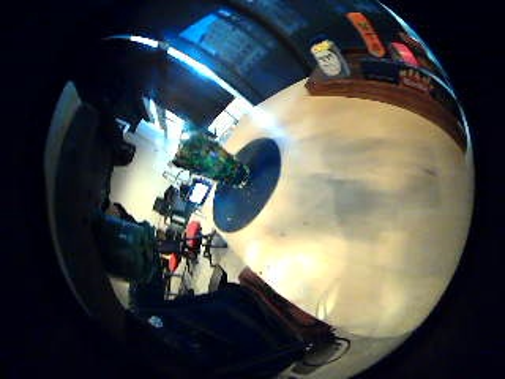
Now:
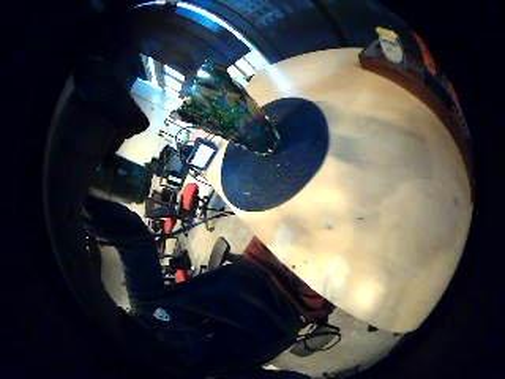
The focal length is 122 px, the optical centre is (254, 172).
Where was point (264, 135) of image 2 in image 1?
[236, 172]
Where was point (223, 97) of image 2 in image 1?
[200, 152]
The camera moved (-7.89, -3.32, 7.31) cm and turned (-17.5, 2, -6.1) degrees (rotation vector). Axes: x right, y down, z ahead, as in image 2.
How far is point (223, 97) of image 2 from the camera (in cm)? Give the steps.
Match in image 1: (200, 152)
Lens distortion: too large to triangulate
Depth ≈ 14.5 cm
